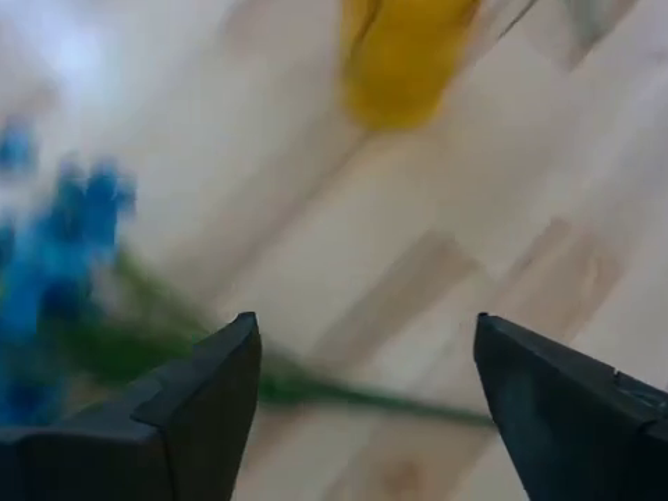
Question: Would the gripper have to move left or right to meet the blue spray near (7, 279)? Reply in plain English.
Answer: Measured against the claw, the blue spray near (7, 279) lies left.

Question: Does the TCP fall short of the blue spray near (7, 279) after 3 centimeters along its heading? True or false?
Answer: True

